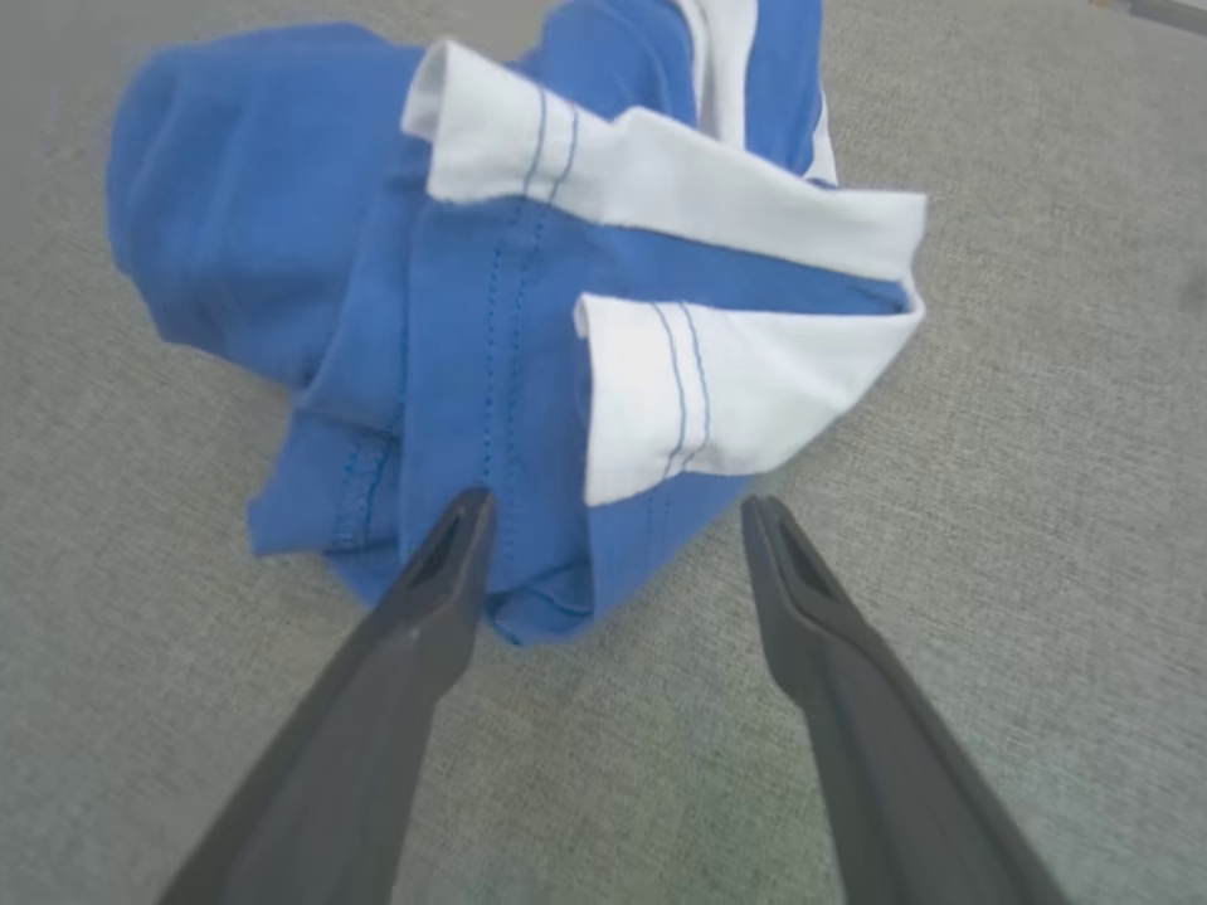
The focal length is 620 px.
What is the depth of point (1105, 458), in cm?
14.5
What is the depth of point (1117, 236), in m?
0.175
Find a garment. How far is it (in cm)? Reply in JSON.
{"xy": [540, 262], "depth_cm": 9.9}
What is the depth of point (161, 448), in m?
0.160
